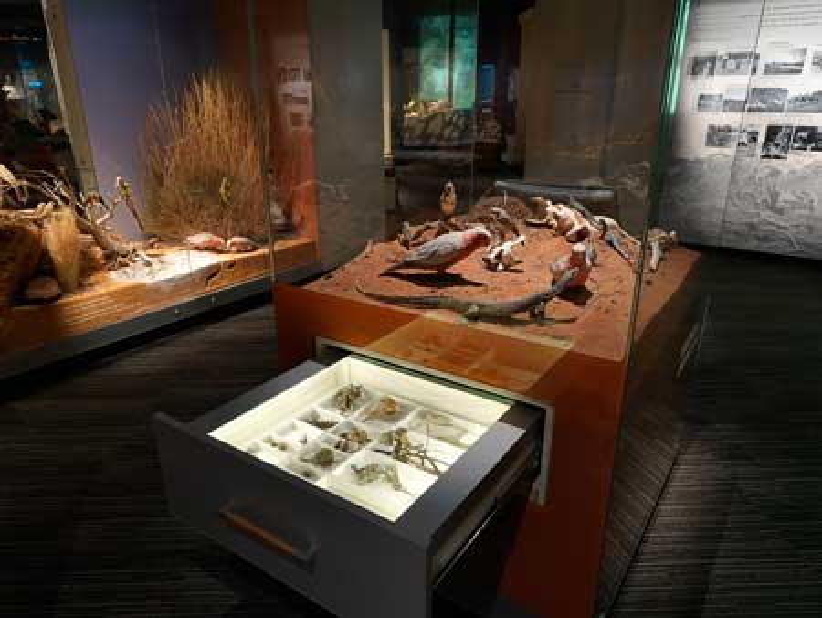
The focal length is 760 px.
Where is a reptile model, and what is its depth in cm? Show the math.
Location: (481, 304)
Endpoints: (360, 293), (567, 286)
Size in pixels = sqrt((567 - 360)^2 + (293 - 286)^2) = 207 px
Physical size ≈ 58.6 cm
Depth = focal length * physical size / size in pixels = 760 * 58.6 / 207 = 215.1 cm
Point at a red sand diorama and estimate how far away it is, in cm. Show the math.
Location: (532, 275)
Endpoints: (309, 286), (671, 293)
Size in pixels = sqrt((671 - 309)^2 + (293 - 286)^2) = 362 px
Physical size ≈ 106.9 cm
Depth = focal length * physical size / size in pixels = 760 * 106.9 / 362 = 224.4 cm
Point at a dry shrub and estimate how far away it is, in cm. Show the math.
Location: (203, 163)
Endpoints: (203, 231), (205, 75)
Size in pixels = sqrt((205 - 203)^2 + (231 - 75)^2) = 156 px
Physical size ≈ 101.2 cm
Depth = focal length * physical size / size in pixels = 760 * 101.2 / 156 = 493.0 cm
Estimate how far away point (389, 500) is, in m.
1.923
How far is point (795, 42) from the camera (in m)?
5.781
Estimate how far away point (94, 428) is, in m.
3.527
